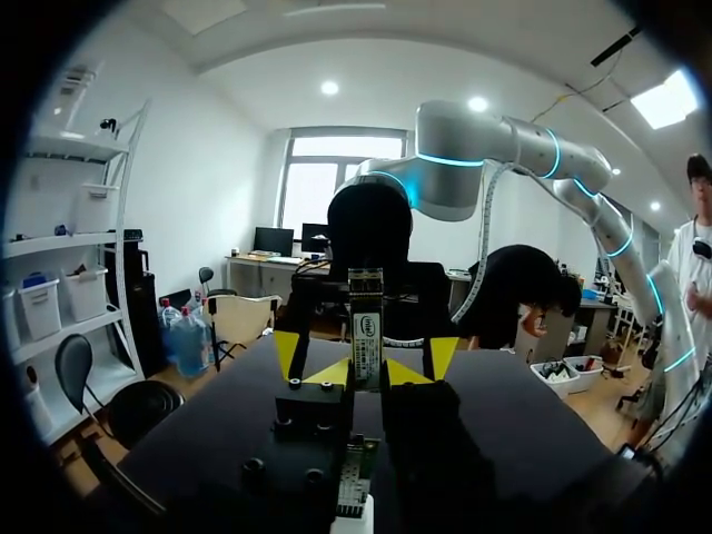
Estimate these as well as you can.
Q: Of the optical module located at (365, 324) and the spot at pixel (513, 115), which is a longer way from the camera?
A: When the optical module located at (365, 324) and the spot at pixel (513, 115) are compared by camera distance, the farther is the spot at pixel (513, 115).
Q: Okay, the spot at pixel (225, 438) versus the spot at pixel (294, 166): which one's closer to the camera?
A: Of the spot at pixel (225, 438) and the spot at pixel (294, 166), the camera is closer to the spot at pixel (225, 438).
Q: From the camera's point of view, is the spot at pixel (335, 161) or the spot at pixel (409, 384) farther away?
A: Checking the spot at pixel (409, 384) against the spot at pixel (335, 161), the farther from the camera turns out to be the spot at pixel (335, 161).
